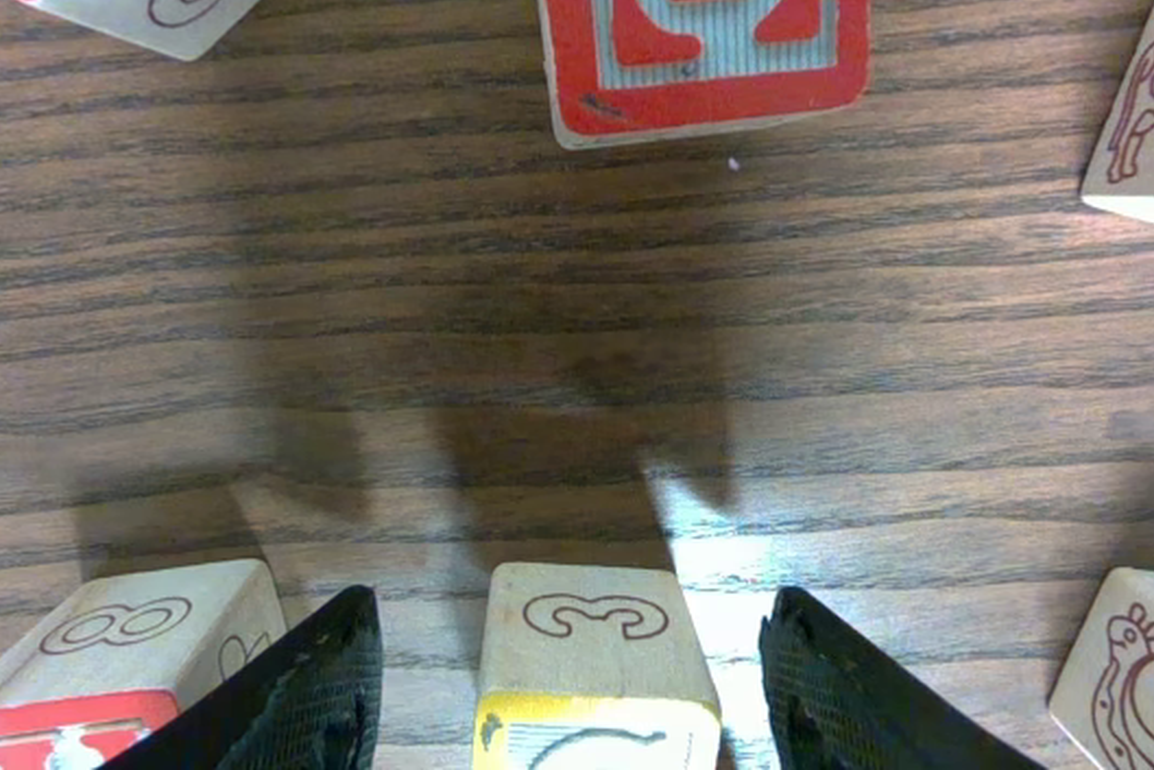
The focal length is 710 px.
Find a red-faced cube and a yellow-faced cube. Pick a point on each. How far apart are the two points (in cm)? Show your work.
Red-faced cube: pixel (105, 672), depth ≈ 8.5 cm
Yellow-faced cube: pixel (594, 648), depth ≈ 9.1 cm
Gap in the image plane ≈ 6.0 cm
Depth gap = 9.1 − 8.5 = 0.6 cm
Distance = √(gap in the image plane² + depth gap²) = √(6.0² + 0.6²) = 6.0 cm
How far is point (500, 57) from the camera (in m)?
0.09
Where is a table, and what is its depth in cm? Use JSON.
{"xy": [520, 313], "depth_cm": 10.2}
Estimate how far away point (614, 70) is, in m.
0.07
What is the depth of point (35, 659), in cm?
9.0
